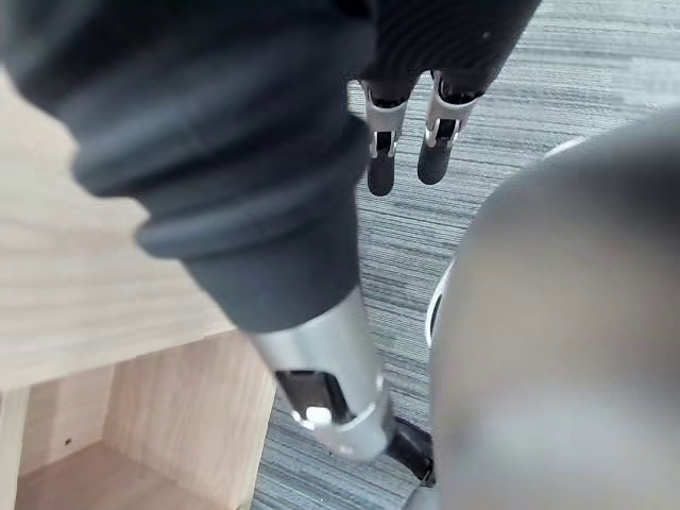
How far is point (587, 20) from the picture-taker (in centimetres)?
51.1

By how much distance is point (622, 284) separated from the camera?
0.228 ft

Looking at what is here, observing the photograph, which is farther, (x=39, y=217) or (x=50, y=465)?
(x=50, y=465)

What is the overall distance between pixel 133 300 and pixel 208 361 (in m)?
0.396

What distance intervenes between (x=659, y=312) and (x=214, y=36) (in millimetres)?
92

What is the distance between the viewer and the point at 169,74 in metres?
0.038

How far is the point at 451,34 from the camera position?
6.4 cm

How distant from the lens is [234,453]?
2.044ft

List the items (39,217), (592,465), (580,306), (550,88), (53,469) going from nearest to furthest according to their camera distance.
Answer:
(592,465), (580,306), (39,217), (550,88), (53,469)

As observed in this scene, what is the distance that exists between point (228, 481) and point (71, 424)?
338 millimetres

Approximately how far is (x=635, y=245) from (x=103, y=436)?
94.4 cm

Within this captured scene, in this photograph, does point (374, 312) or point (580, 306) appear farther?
point (374, 312)

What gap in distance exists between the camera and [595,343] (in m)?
0.066

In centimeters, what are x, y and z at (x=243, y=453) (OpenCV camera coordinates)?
(-16.5, 35.5, 61.8)

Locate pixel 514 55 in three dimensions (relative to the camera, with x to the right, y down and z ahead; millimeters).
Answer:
(311, -357, 543)

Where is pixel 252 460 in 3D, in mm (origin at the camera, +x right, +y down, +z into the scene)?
(-157, 389, 651)

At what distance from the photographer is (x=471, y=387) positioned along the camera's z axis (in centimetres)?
8.4

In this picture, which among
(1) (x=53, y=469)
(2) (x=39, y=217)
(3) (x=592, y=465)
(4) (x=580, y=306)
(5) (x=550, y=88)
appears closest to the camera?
(3) (x=592, y=465)

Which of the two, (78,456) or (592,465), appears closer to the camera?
(592,465)

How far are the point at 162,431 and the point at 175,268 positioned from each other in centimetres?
52.4

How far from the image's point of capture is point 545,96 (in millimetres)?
526

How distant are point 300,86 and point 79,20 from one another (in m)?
0.027

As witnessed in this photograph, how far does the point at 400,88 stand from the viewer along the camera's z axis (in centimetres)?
12.0
